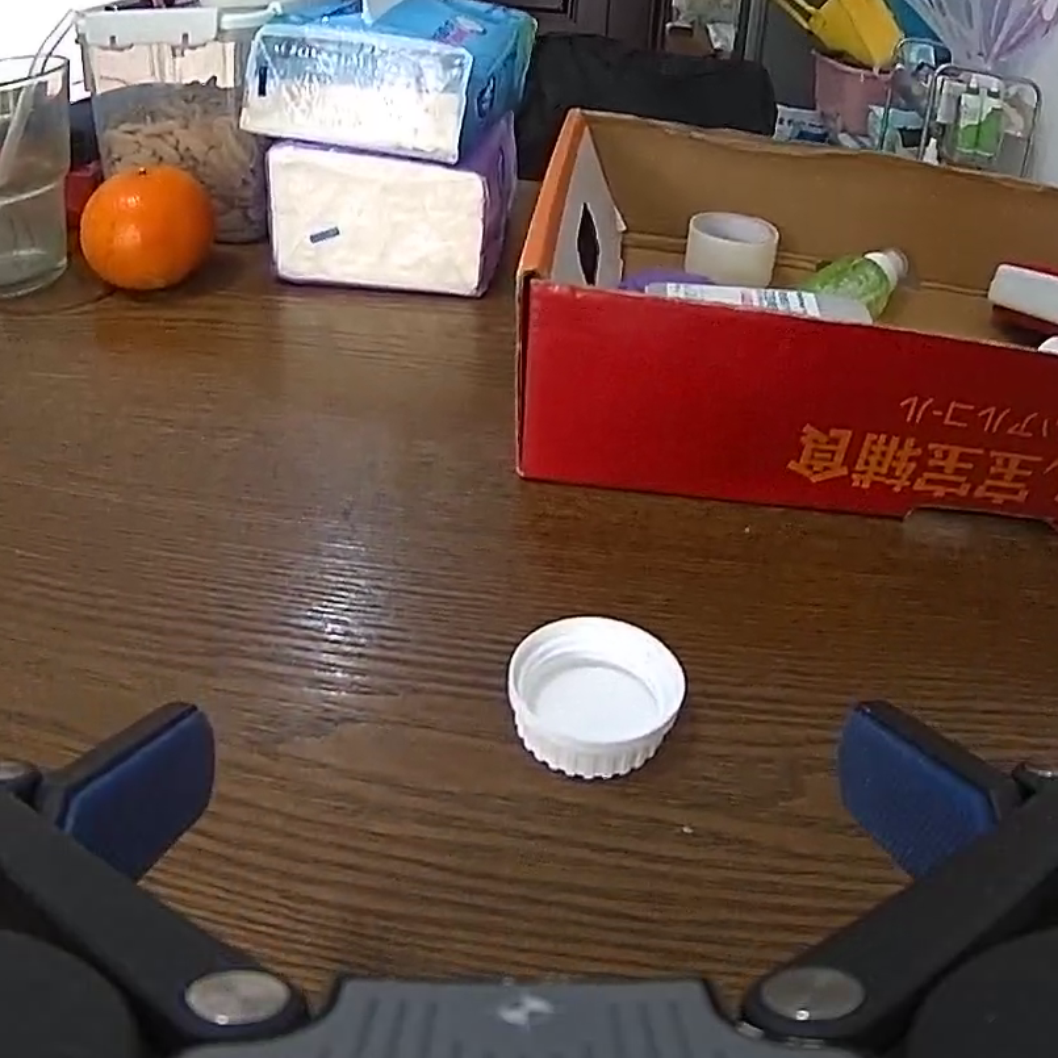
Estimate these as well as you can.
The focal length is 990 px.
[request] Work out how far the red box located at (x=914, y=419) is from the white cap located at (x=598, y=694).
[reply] 0.138 m
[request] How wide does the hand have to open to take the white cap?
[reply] 0.041 m
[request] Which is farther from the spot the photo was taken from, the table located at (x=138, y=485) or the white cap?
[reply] the table
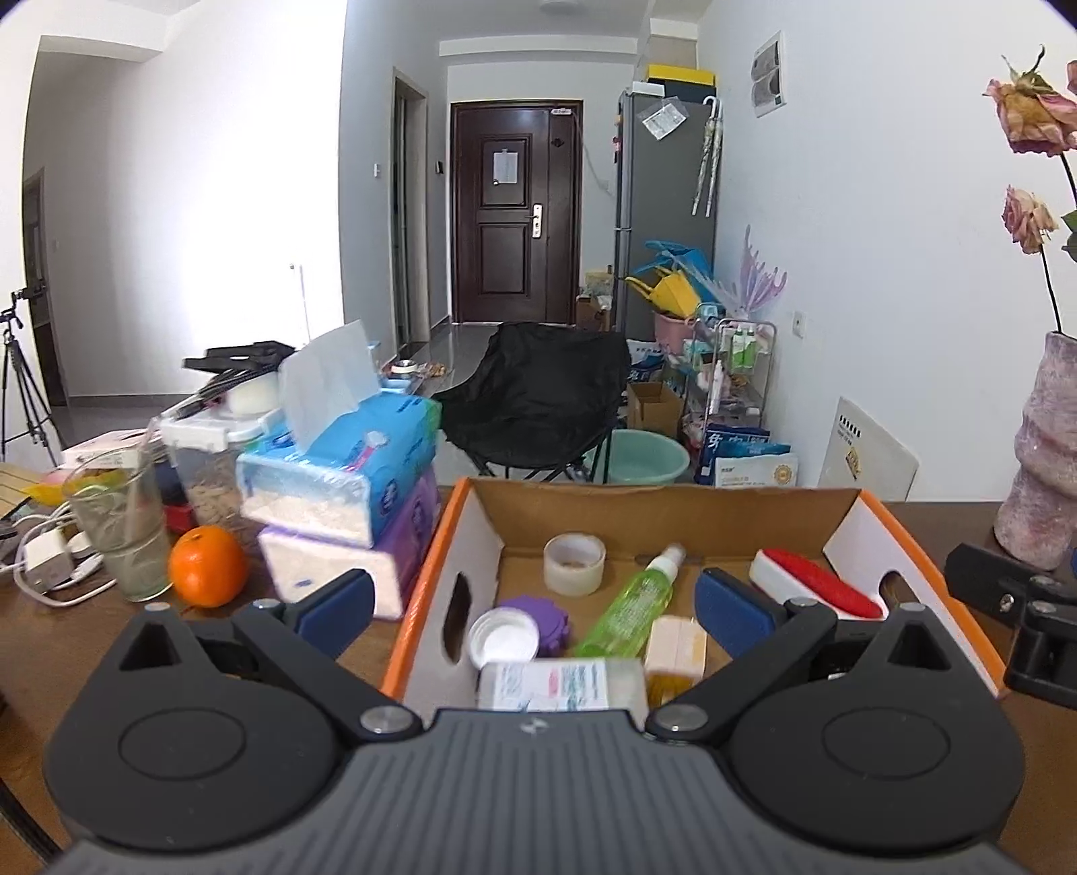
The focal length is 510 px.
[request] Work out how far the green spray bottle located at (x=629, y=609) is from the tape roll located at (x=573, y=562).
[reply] 0.083 m
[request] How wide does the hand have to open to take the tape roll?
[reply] 0.043 m
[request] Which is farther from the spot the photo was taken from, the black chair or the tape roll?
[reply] the black chair
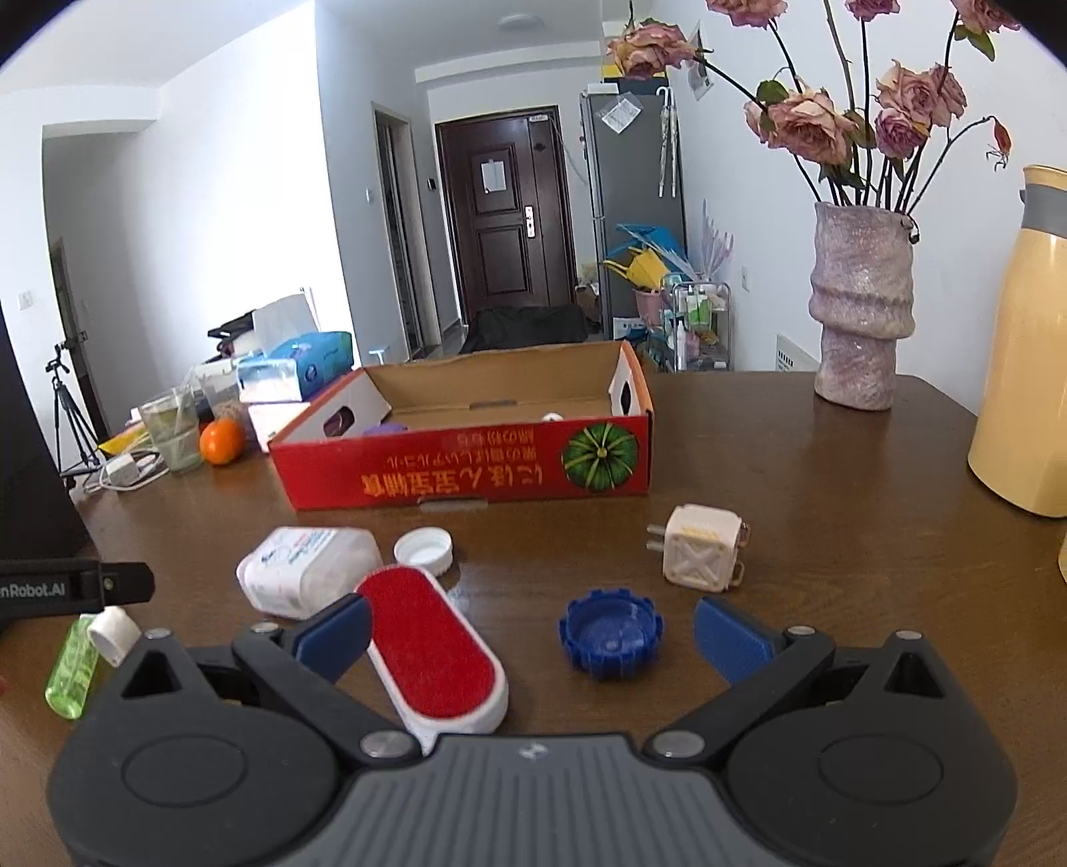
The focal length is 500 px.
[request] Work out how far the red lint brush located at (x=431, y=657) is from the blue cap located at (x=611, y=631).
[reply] 0.099 m
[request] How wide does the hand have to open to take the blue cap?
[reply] 0.054 m
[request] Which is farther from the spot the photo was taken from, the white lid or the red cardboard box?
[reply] the red cardboard box
